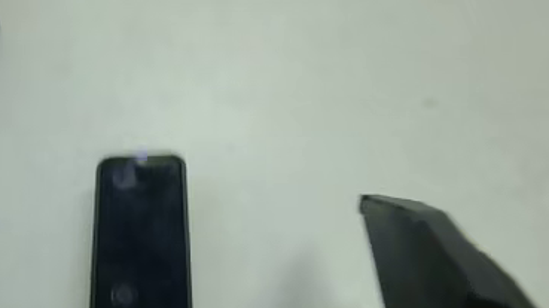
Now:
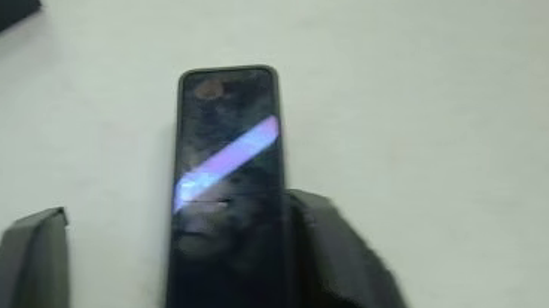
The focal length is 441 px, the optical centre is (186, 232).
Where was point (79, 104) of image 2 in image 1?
[13, 142]
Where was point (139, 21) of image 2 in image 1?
[84, 61]
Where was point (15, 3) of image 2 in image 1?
out of view
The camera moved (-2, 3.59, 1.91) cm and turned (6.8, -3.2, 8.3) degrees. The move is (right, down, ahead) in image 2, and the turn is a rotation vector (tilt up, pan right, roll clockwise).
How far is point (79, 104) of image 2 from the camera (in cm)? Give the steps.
Same point in image 1: (13, 142)
Lens distortion: small
Without the rotation = (13, 142) rotated by (-6.8, 3.2, -8.3) degrees = (36, 220)
Shift in y = 220 - 104 = 116 px
Pixels from centre = 220 - 232 = -12 px
Depth = (focal length × move down - pixels from centre × move ahead) / shift = (441 × 3.59 - (-12) × 1.91) / 116 = (1583.19 - (-22.92)) / 116 = 1606.11 / 116 = 13.8 cm
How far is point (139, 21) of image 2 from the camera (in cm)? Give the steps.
Same point in image 1: (84, 61)
Lens distortion: small
Without the rotation = (84, 61) rotated by (-6.8, 3.2, -8.3) degrees = (94, 134)
Shift in y = 134 - 21 = 113 px
Pixels from centre = 134 - 232 = -98 px
Depth = (focal length × move down - pixels from centre × move ahead) / shift = (441 × 3.59 - (-98) × 1.91) / 113 = (1583.19 - (-187.18)) / 113 = 1770.37 / 113 = 15.7 cm
